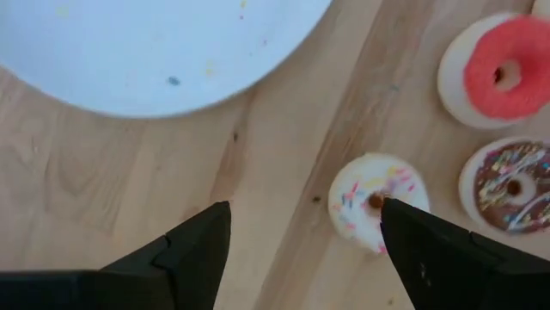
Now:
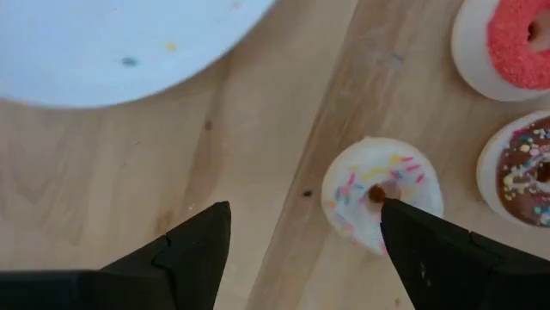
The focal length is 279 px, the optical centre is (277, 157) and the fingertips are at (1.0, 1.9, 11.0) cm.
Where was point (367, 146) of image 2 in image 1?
[368, 160]
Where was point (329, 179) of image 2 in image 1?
[335, 187]
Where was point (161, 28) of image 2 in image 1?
[202, 56]
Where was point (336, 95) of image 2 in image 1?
[343, 118]
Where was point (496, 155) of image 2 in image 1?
[473, 172]
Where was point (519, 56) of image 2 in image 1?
[489, 94]
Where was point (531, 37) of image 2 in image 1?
[498, 79]
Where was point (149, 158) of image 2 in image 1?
[182, 163]
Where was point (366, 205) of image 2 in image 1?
[366, 209]
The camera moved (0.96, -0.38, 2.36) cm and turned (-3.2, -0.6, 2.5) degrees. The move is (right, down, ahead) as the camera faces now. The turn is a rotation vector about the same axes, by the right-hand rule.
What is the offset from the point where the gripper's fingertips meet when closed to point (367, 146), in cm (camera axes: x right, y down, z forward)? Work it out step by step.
In image 1: (368, 160)
Lens distortion: small
With the camera's turn undone = (368, 160) rotated by (3.2, 0.6, -2.5) degrees = (371, 140)
Parallax in y = 140 - 146 = -6 px, too small to triangulate
Estimated depth: about 12.1 cm
Right of the camera = (x - centre x) * depth / focal length = (367 - 277) * 12.1 / 279 = 3.9 cm
Down from the camera = (y - centre y) * depth / focal length = (146 - 157) * 12.1 / 279 = -0.5 cm
Offset = (right, down, depth) - fingertips = (3.9, -0.5, 12.1) - (1.0, 1.9, 11.0) = (2.9, -2.4, 1.1) cm
Between the fingers? no
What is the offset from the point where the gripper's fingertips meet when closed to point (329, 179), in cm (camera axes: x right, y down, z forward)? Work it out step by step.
In image 1: (335, 187)
Lens distortion: small
With the camera's turn undone = (335, 187) rotated by (3.2, 0.6, -2.5) degrees = (339, 169)
Parallax in x = 339 - 329 = 10 px
Pixels from centre = 339 - 277 = 62 px
Depth = (focal length * move right - pixels from centre * move ahead) / parallax = (279 * 0.96 - 62 * 2.36) / 10 = (267.84 - 146.32) / 10 = 121.52 / 10 = 12.2 cm
Right of the camera = (x - centre x) * depth / focal length = (329 - 277) * 12.2 / 279 = 2.3 cm
Down from the camera = (y - centre y) * depth / focal length = (179 - 157) * 12.2 / 279 = 1.0 cm
Offset = (right, down, depth) - fingertips = (2.3, 1.0, 12.2) - (1.0, 1.9, 11.0) = (1.3, -0.9, 1.2) cm
Between the fingers? maybe
